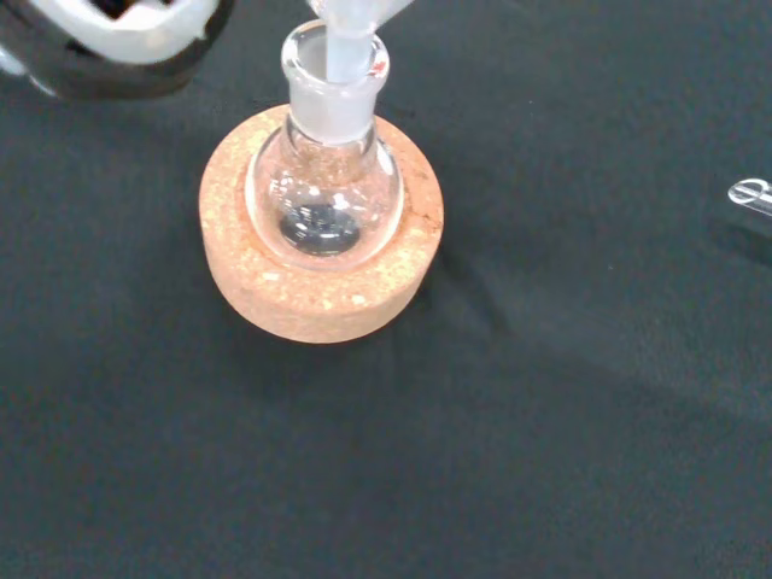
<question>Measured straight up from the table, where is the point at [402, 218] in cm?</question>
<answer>Its height is 3.0 centimetres.</answer>
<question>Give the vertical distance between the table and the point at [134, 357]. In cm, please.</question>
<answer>Its height is 0.0 centimetres.</answer>
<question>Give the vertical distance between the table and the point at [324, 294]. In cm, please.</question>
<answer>It's 2.7 centimetres up.</answer>
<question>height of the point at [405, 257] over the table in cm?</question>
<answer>Its height is 2.8 centimetres.</answer>
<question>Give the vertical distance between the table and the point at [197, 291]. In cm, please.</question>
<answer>Its height is 0.0 centimetres.</answer>
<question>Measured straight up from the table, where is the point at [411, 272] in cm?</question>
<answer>Its height is 2.8 centimetres.</answer>
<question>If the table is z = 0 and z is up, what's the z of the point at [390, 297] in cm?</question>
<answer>It's 2.7 centimetres up.</answer>
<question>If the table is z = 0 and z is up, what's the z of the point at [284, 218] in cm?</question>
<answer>Its height is 3.5 centimetres.</answer>
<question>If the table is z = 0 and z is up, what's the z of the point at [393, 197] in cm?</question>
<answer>It's 3.6 centimetres up.</answer>
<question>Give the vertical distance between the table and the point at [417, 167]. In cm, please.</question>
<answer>It's 2.9 centimetres up.</answer>
